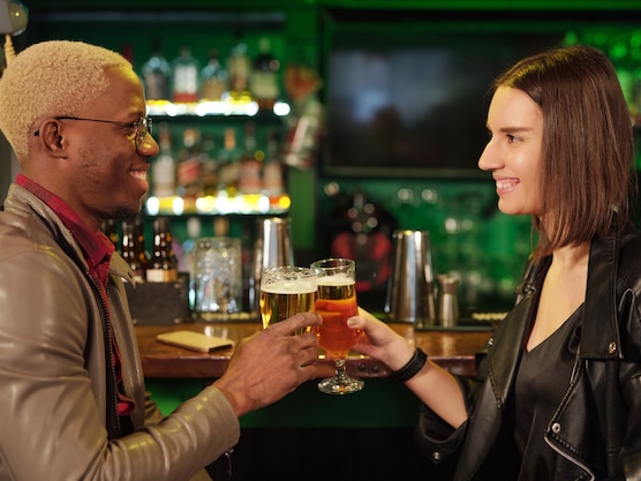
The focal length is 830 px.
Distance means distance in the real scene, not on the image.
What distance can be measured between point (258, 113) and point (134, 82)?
3.54 meters

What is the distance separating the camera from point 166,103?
5268 mm

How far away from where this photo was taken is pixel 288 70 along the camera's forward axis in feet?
17.0

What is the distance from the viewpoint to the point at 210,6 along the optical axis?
5.21 m

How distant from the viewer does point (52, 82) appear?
154 cm

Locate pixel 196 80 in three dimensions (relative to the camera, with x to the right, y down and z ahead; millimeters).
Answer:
(-800, -1035, 5331)

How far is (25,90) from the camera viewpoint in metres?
1.55

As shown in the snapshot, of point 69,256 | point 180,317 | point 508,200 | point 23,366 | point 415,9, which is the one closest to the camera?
point 23,366

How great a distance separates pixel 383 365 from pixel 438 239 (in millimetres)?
3410

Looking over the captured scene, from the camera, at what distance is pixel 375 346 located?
6.82 feet

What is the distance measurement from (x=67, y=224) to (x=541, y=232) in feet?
3.55

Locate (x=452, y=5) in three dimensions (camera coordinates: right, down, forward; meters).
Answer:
(0.84, -1.50, 5.27)

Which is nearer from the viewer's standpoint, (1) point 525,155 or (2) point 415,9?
(1) point 525,155

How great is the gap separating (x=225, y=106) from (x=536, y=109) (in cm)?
368

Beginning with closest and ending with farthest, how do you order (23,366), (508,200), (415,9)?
1. (23,366)
2. (508,200)
3. (415,9)

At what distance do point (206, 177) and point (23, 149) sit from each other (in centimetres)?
376

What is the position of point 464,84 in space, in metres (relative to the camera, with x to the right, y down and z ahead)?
(0.95, -1.03, 5.44)

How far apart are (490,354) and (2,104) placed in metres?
1.24

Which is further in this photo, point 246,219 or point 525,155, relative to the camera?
point 246,219

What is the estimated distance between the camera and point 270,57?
528 cm

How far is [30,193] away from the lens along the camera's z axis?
5.09ft

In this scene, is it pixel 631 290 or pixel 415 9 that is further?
pixel 415 9

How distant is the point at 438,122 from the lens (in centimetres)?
546
